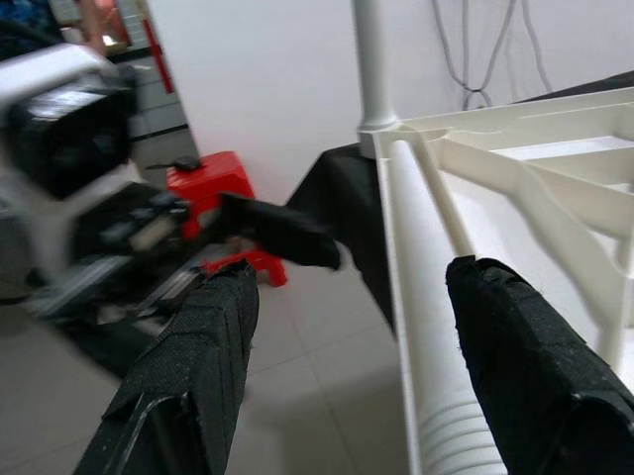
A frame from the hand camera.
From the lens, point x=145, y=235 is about 168 mm away.
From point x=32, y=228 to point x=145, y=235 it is 44 mm.
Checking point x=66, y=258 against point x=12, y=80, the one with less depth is point x=12, y=80.
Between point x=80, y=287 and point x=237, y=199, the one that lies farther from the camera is point x=237, y=199.
